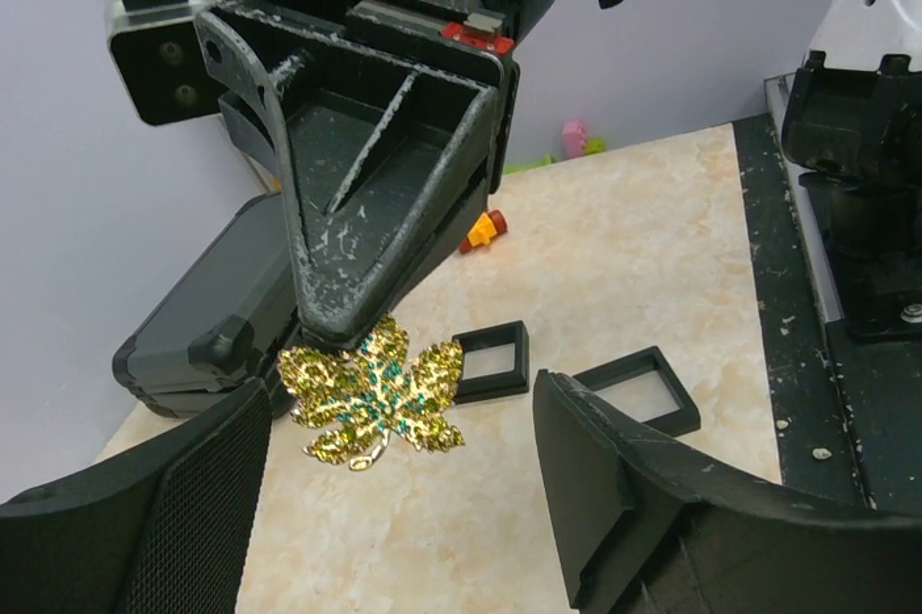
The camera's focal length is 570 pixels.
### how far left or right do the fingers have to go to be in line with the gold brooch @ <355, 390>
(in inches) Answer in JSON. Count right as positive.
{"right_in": -0.5}

